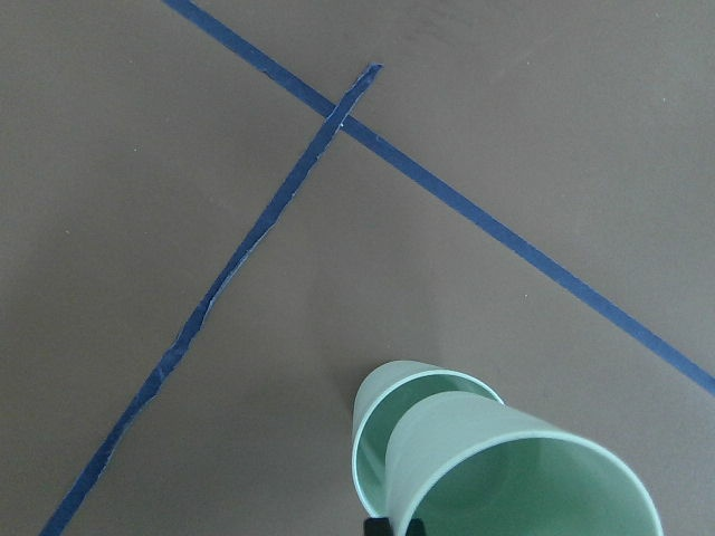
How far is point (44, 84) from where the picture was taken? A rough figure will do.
It's 29cm away.
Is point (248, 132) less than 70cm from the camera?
Yes
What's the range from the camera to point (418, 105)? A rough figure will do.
It's roughly 31cm from the lens.
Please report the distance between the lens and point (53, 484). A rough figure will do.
The camera is 29cm from point (53, 484).
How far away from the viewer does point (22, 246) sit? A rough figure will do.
Its depth is about 29cm.
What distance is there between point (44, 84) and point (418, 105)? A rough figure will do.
Close to 21cm.
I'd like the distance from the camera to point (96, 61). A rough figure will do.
Somewhere near 29cm.
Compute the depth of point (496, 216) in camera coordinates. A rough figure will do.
Looks like 32cm.
